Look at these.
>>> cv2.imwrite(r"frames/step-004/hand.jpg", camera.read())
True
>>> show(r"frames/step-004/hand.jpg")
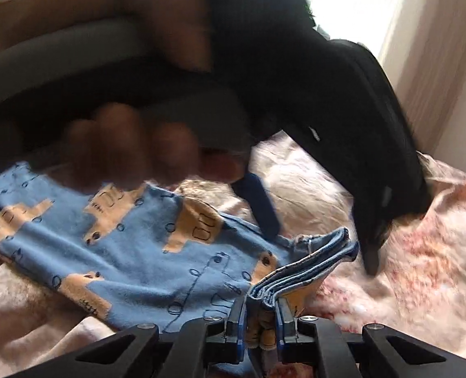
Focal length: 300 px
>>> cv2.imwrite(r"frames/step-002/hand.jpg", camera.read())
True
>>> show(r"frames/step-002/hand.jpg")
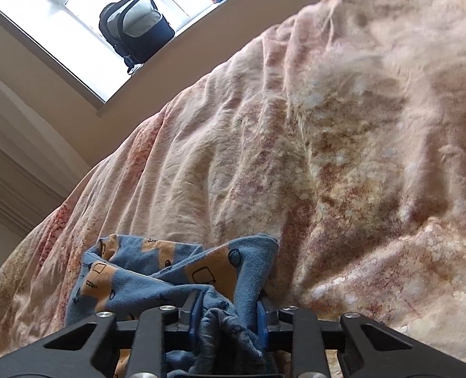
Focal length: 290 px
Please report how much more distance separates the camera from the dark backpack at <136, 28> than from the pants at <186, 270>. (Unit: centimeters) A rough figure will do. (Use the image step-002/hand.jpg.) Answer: It's 123 cm deeper.
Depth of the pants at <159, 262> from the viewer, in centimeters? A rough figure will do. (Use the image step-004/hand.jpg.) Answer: About 25 cm.
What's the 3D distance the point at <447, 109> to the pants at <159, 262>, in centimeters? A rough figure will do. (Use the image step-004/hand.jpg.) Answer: Around 169 cm.
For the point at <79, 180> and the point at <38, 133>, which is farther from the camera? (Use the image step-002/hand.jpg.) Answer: The point at <79, 180> sits farther back.
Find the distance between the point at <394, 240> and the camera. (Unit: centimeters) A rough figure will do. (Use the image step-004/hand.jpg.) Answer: Estimated at 34 cm.
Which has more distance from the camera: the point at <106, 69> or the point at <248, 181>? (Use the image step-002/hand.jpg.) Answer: It's the point at <106, 69>.
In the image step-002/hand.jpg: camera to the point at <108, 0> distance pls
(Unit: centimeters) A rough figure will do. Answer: Around 177 cm.
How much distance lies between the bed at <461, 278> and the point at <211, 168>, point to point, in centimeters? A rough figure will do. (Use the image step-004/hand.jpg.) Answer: Estimated: 33 cm.
